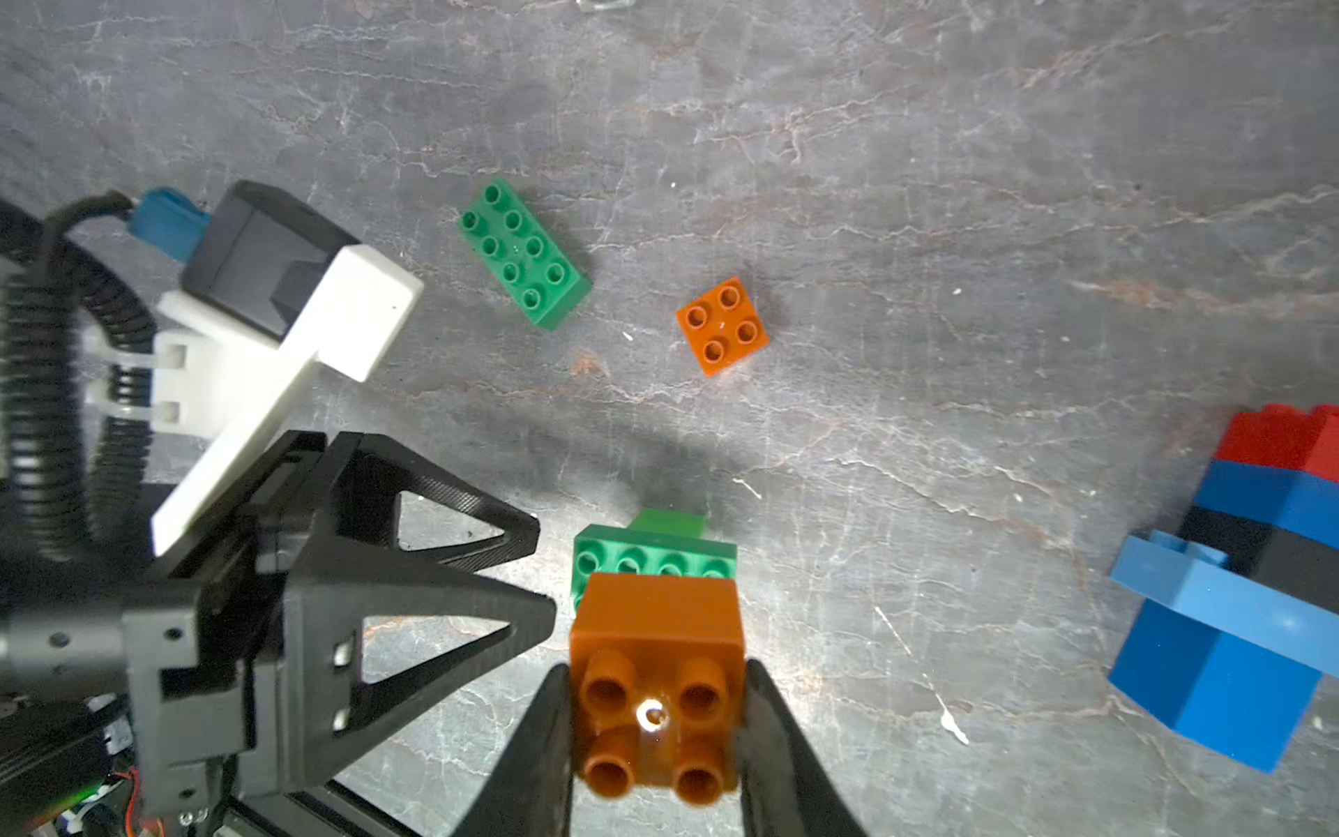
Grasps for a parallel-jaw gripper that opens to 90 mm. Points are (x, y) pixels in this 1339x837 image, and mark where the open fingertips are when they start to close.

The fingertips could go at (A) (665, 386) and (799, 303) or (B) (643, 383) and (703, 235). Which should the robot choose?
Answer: A

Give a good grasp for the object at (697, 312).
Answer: [[674, 361], [775, 300]]

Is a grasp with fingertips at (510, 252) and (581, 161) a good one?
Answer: No

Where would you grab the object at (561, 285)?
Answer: [[492, 297], [567, 216]]

